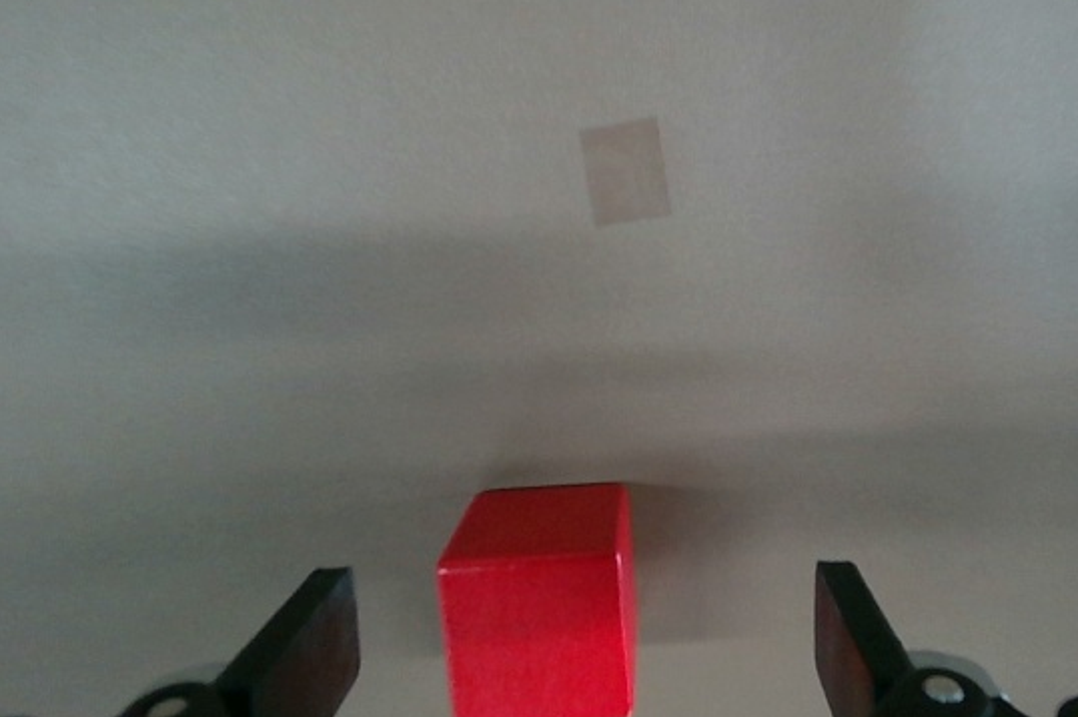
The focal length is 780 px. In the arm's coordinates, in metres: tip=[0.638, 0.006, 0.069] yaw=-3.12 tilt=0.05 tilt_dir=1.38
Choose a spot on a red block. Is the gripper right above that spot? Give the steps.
Red block: at (537, 559)
Spot straight below the gripper: (609, 449)
Offset right in the image ≈ -0.016 m
Offset up in the image ≈ -0.014 m
Image right, in the arm's axes = (cos(yaw), sin(yaw)) = (cos(-3.12), sin(-3.12)) = (-1.000, -0.022)
Image up, in the arm's axes = (-sin(yaw), cos(yaw)) = (0.022, -1.000)
Move = offset right × image right + offset up × image up = -0.016 × (-1.000, -0.022) + (-0.014) × (0.022, -1.000) = (0.016, 0.014) m
Goal = tip + move = (0.638, 0.006) + (0.016, 0.014) = (0.654, 0.020) m
Length of the move = √(0.016² + 0.014²) = 0.021 m
Lined up (within 0.02 m)? 0.021 ≥ 0.02, so no
